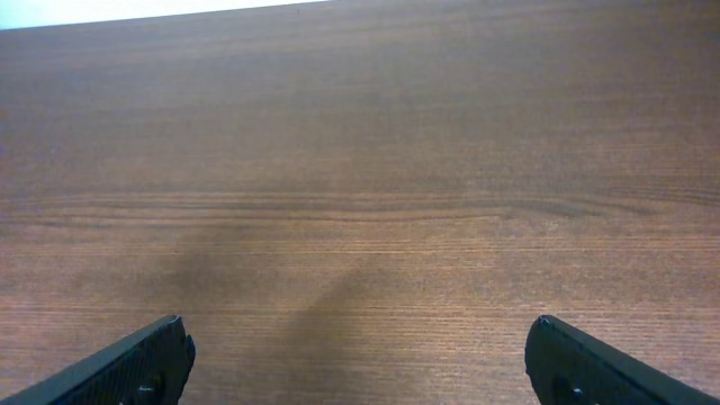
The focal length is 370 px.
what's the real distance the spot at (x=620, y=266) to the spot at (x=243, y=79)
15.6 in
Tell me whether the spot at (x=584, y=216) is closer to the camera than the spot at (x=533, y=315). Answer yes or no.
no
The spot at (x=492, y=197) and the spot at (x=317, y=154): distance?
5.9 in
